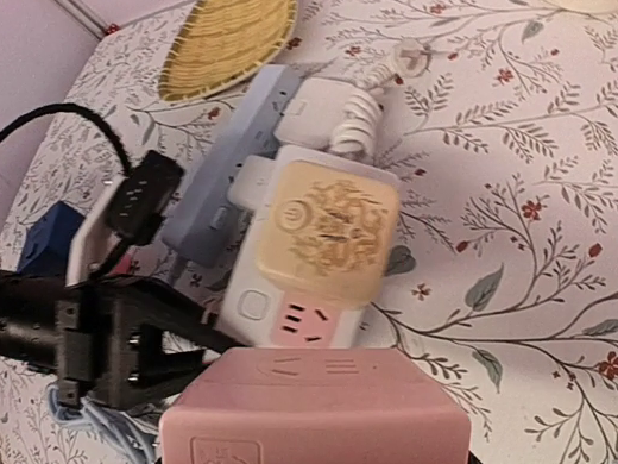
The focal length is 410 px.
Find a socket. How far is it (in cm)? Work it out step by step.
Location: (202, 224)
Endpoints: (182, 258), (291, 70)
Span in the image = sqrt((291 - 182)^2 + (258 - 70)^2) = 217 px
Real span ≈ 16.9 cm
Depth = focal length * real span / span in the image = 410 * 16.9 / 217 = 31.9 cm
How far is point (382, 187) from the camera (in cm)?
18.3
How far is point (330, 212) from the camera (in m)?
0.186
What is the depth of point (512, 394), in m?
0.197
